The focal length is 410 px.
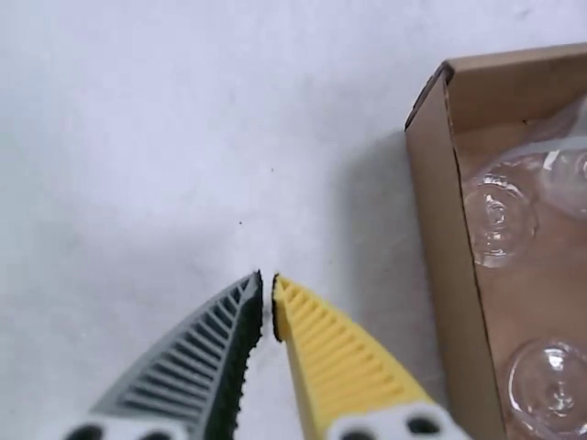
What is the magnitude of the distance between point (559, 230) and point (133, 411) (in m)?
0.165

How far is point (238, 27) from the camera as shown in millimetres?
183

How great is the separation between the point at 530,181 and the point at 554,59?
0.184 feet

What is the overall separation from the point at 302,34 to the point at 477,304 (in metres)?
0.133

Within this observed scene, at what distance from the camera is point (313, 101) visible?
0.177 meters

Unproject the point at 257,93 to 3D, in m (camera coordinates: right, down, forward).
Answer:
(-0.016, -0.055, 0.177)

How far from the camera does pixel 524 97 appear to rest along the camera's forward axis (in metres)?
0.149

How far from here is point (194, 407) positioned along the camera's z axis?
7.9 centimetres

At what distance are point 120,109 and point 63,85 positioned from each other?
0.027 m

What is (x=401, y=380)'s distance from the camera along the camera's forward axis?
0.285 ft

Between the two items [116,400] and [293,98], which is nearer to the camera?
[116,400]

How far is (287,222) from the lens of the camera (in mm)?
168

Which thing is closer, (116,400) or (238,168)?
(116,400)

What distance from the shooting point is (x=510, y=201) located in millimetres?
167

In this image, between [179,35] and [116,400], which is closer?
[116,400]

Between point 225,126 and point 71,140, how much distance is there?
64 mm

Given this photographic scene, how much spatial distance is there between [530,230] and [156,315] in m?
0.151

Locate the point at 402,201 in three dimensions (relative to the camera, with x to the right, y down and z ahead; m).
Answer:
(0.044, -0.008, 0.170)

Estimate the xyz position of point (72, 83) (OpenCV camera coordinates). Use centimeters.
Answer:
(-9.5, -5.9, 17.8)

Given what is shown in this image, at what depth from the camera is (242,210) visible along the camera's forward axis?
16.9cm

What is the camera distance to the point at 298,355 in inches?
3.81
